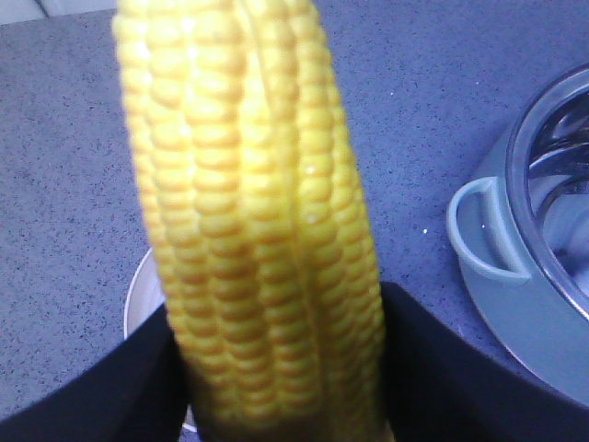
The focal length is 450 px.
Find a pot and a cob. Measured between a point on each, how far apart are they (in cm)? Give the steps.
Pot: at (538, 286), depth ≈ 28.5 cm
Cob: at (258, 213), depth ≈ 7.9 cm
Gap in the image plane ≈ 17.1 cm
Depth gap = 28.5 − 7.9 = 20.6 cm
Total distance = √(gap in the image plane² + depth gap²) = √(17.1² + 20.6²) = 26.8 cm
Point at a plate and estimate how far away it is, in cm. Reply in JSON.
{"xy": [139, 295], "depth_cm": 39.8}
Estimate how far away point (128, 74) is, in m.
0.077
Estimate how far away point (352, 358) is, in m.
0.092
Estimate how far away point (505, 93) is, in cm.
48.3
